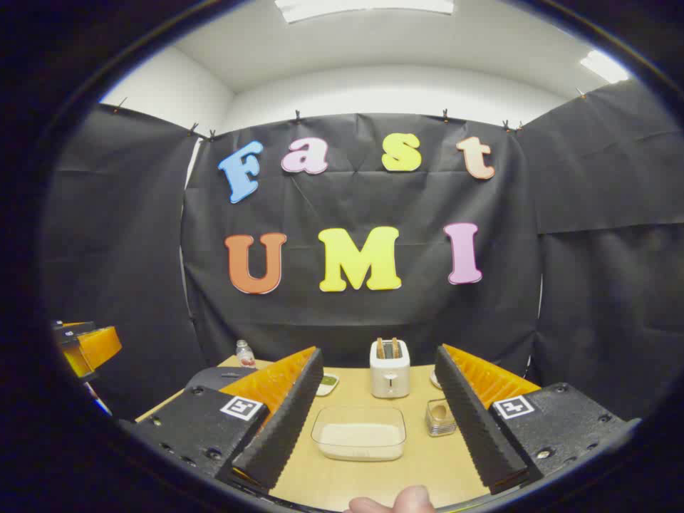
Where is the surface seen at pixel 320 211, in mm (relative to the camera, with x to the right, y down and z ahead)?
(-105, -239, 1058)

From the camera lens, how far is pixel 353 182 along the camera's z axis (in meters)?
1.056

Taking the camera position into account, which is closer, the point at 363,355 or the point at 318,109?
the point at 363,355

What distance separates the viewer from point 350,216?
3.426 feet

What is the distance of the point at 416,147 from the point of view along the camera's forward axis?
1.034 m

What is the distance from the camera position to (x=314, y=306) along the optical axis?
102.3 centimetres

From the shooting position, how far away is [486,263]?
0.935 m

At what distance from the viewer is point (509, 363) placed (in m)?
0.851

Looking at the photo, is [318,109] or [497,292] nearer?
[497,292]

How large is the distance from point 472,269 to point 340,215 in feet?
2.222

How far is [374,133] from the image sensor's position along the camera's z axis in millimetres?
1060

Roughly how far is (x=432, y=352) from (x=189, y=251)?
1.283 metres

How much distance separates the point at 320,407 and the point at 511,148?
5.642ft

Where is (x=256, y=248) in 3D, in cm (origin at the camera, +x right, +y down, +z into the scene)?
(-40.0, -4.4, 102.3)

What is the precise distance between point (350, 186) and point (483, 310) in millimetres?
934

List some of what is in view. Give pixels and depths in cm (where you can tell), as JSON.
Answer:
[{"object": "chopstick holder", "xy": [440, 417], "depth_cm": 39.6}, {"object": "white toaster", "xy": [389, 368], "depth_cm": 60.3}, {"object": "clear rice dish", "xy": [359, 432]}]

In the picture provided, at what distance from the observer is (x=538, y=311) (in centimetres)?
83.9
